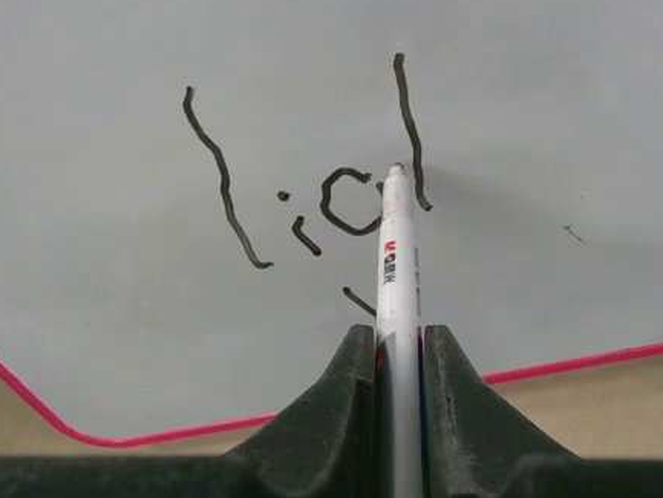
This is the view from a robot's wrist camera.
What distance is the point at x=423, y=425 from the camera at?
approximately 9.6 cm
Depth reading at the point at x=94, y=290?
approximately 24.4 cm
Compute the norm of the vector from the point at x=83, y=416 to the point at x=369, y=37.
approximately 20.7 cm
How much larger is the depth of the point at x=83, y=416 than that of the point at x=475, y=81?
approximately 11.3 cm
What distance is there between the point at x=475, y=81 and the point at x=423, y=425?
approximately 11.3 cm
